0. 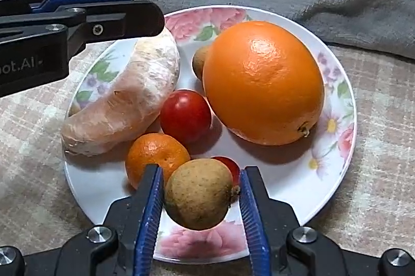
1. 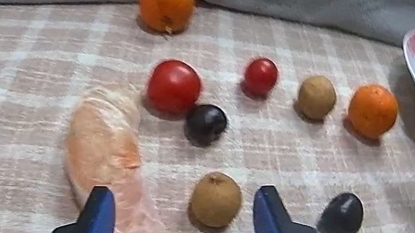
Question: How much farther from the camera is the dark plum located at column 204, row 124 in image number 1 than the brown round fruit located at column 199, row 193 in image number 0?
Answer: 3.4 in

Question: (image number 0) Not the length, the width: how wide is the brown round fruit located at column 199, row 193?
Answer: 1.0 in

